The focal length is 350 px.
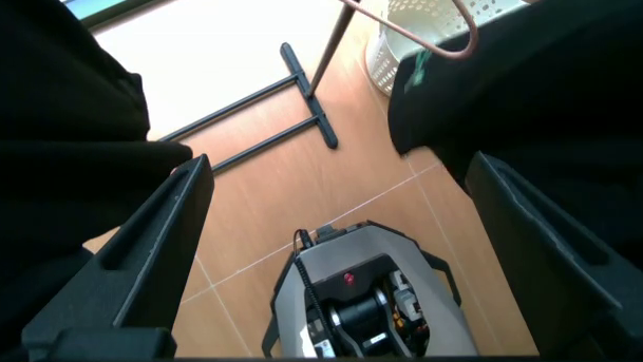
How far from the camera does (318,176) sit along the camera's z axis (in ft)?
4.022

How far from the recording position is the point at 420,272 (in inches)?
40.21

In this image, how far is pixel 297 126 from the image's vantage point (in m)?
1.197

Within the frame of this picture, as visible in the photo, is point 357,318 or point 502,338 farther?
point 502,338

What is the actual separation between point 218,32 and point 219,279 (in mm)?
852

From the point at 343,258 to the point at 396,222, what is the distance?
34.8cm

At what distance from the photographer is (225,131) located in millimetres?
1173

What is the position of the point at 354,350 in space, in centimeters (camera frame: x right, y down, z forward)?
(9.1, 47.7, 96.2)

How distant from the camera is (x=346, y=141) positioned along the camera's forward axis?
1234 mm

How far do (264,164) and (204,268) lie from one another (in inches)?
16.57

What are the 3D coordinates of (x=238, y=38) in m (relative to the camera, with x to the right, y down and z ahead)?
(-0.285, -0.488, 1.168)

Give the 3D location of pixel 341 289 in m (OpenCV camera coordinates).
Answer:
(0.058, 0.320, 1.014)

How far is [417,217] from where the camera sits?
1.289 meters

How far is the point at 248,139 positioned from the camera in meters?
1.186

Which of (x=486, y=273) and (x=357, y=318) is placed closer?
(x=357, y=318)

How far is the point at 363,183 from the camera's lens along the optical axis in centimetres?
125.1

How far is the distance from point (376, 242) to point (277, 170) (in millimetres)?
429

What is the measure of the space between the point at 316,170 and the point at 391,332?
22.59 inches

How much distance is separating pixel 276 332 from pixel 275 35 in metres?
0.963

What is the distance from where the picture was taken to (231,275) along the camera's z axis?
1204 mm
